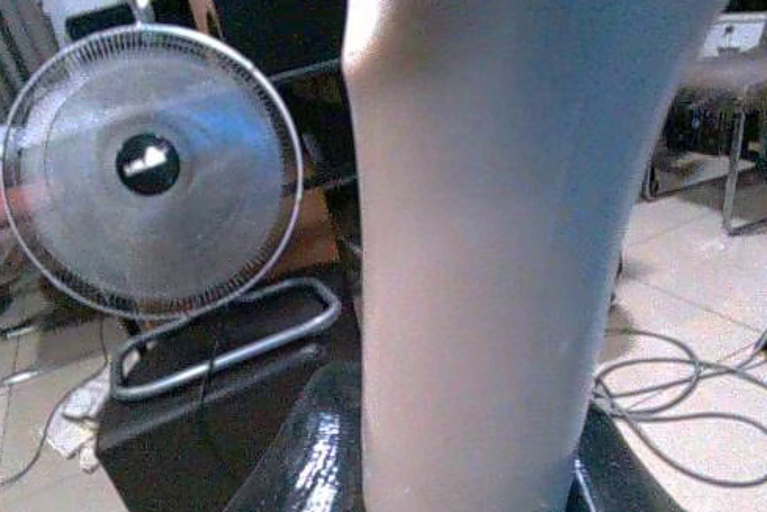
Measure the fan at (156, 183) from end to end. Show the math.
True size ≈ 41.9 cm
Edges: (86, 37), (215, 306)
Size in pixels = sqrt((215 - 86)^2 + (306 - 37)^2) = 298 px
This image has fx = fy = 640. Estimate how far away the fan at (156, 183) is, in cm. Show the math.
Depth = focal length * true size / size in pixels = 640 * 41.9 / 298 = 90.0 cm
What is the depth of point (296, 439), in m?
0.069
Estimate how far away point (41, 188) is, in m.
0.874
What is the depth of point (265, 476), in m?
0.065
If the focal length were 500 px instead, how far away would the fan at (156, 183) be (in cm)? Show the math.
Depth = focal length * true size / size in pixels = 500 * 41.9 / 298 = 70.3 cm
